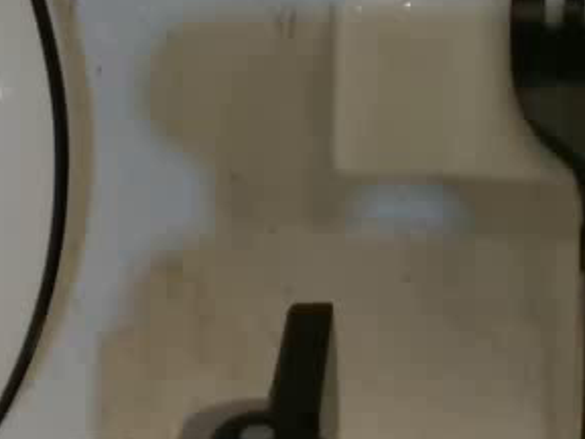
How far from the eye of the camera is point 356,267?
0.222 m

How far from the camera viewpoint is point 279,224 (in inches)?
8.75

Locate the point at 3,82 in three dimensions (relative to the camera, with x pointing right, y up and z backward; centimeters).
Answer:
(-5.0, 2.4, -21.8)

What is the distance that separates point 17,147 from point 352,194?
0.195ft

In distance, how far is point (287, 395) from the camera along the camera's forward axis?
14.6 centimetres

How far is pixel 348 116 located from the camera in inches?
8.31

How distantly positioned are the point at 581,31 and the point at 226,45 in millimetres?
62

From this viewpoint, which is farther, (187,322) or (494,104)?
(187,322)

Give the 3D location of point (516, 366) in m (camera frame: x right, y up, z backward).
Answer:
(0.041, -0.027, -0.223)

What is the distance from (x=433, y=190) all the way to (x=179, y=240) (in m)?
0.047

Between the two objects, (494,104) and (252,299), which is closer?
(494,104)

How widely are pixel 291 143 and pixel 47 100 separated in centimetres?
4.3

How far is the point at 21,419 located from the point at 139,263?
37 millimetres

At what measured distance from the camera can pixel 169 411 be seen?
232 millimetres

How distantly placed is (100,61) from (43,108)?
13 mm

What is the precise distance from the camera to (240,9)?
21.4 centimetres

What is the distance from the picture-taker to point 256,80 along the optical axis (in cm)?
21.7

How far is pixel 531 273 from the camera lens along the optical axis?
21.9 cm

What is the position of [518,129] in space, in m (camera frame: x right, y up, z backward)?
(0.038, 0.015, -0.206)

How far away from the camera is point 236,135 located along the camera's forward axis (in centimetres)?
21.9
